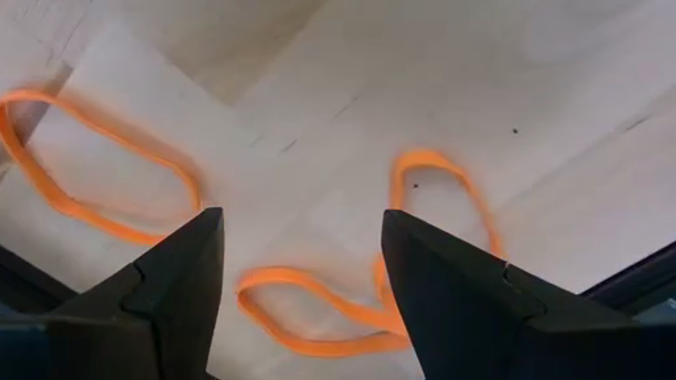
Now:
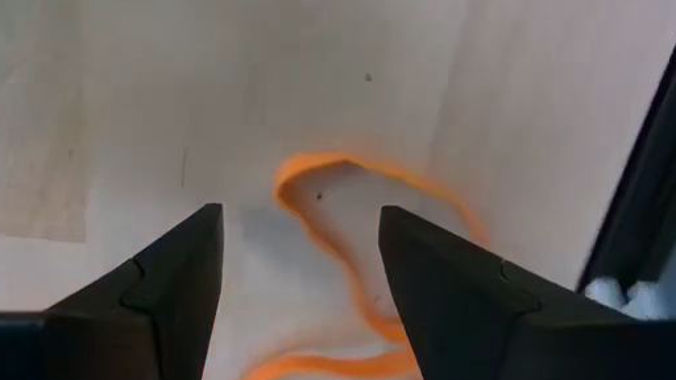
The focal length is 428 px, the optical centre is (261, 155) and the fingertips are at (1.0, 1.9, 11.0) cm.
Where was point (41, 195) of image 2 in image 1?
[226, 53]
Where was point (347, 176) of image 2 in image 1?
[443, 182]
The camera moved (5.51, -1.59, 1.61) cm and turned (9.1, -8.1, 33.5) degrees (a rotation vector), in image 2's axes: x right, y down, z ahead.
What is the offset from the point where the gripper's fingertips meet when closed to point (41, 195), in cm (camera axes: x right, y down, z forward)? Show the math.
Match in image 1: (226, 53)
Lens distortion: small
Corrected for the turn = (226, 53) rotated by (-9.1, 8.1, -33.5) degrees = (254, 138)
Parallax in x = 254 - 41 = 213 px
Pixels from centre = 254 - 261 = -7 px
Depth = (focal length · move right - pixels from centre · move ahead) / parallax = (428 · 5.51 - (-7) · 1.61) / 213 = (2358.28 - (-11.27)) / 213 = 2369.55 / 213 = 11.1 cm
Right of the camera = (x - centre x) · depth / focal length = (41 - 261) · 11.1 / 428 = -5.7 cm
Down from the camera = (y - centre y) · depth / focal length = (195 - 155) · 11.1 / 428 = 1.0 cm
Offset = (right, down, depth) - fingertips = (-5.7, 1.0, 11.1) - (1.0, 1.9, 11.0) = (-6.7, -0.9, 0.1) cm
Would the fingertips close on that exact spot? no
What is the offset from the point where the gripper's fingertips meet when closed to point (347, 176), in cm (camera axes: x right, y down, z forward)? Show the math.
Match in image 1: (443, 182)
Lens distortion: small
Corrected for the turn = (443, 182) rotated by (-9.1, 8.1, -33.5) degrees = (520, 120)
Parallax in x = 520 - 347 = 173 px
Pixels from centre = 520 - 261 = 259 px
Depth = (focal length · move right - pixels from centre · move ahead) / parallax = (428 · 5.51 - 259 · 1.61) / 173 = (2358.28 - 416.99) / 173 = 1941.29 / 173 = 11.2 cm
Right of the camera = (x - centre x) · depth / focal length = (347 - 261) · 11.2 / 428 = 2.3 cm
Down from the camera = (y - centre y) · depth / focal length = (176 - 155) · 11.2 / 428 = 0.5 cm
Offset = (right, down, depth) - fingertips = (2.3, 0.5, 11.2) - (1.0, 1.9, 11.0) = (1.3, -1.4, 0.2) cm
Would the fingertips close on that exact spot? maybe
